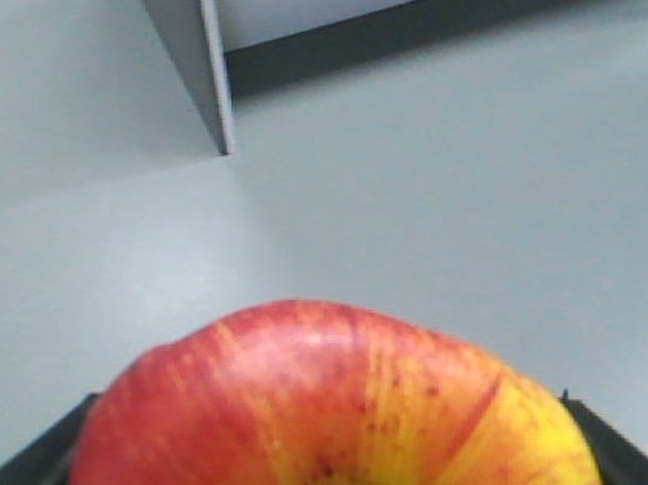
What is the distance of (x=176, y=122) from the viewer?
1.672 m

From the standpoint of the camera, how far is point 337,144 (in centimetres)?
162.3

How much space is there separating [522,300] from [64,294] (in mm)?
801

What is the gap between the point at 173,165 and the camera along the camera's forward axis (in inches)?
62.70

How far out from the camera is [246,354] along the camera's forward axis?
8.9 centimetres

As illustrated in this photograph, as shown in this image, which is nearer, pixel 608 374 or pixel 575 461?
pixel 575 461

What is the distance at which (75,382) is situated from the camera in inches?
50.95

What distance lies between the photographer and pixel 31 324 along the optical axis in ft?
4.475

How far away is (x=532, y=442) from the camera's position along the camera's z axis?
0.297ft

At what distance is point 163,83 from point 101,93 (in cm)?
13.4

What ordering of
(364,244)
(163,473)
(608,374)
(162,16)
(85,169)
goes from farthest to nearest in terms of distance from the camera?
1. (162,16)
2. (85,169)
3. (364,244)
4. (608,374)
5. (163,473)

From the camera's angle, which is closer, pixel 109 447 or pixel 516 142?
pixel 109 447

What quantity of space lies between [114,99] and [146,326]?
59.9cm

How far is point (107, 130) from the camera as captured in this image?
166.4 centimetres

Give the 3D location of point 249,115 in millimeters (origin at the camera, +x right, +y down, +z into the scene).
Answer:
(-157, -270, 1685)

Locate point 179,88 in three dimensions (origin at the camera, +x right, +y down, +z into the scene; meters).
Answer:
(-0.315, -0.337, 1.740)

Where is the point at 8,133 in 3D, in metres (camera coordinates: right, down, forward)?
(-0.653, -0.227, 1.665)

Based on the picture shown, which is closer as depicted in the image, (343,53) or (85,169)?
(85,169)

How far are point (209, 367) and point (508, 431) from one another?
3.5cm

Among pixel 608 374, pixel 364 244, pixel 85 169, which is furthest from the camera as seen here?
pixel 85 169

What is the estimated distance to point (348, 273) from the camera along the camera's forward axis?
1.412 m

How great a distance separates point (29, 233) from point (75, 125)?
29.5 centimetres

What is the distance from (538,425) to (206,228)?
4.647 ft
